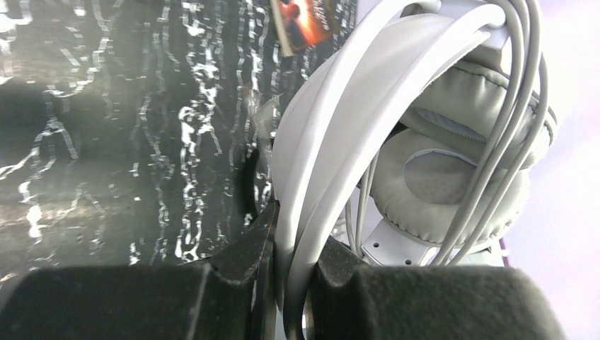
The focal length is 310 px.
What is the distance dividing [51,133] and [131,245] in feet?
0.49

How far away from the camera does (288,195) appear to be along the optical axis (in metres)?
0.09

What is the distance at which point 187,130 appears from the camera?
0.41 metres

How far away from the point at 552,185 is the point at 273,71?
0.63 metres

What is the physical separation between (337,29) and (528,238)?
2.097 ft

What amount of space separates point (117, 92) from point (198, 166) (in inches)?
5.56

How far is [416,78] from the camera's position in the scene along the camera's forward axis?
3.18 inches

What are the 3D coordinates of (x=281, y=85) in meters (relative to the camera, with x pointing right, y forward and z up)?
(-0.024, 0.576, 0.165)

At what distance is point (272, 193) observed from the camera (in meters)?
0.59

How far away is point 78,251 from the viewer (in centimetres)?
31.0

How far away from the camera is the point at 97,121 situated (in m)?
0.31

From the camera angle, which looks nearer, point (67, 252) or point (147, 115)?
point (67, 252)

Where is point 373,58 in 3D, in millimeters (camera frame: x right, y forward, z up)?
(25, 96, 36)

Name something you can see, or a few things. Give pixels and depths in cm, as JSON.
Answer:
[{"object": "headband", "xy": [332, 142], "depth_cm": 9.1}]

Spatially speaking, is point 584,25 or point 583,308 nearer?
point 583,308

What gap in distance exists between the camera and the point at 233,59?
0.46 meters

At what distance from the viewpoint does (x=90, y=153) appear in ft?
1.02

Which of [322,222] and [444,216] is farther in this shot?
[444,216]
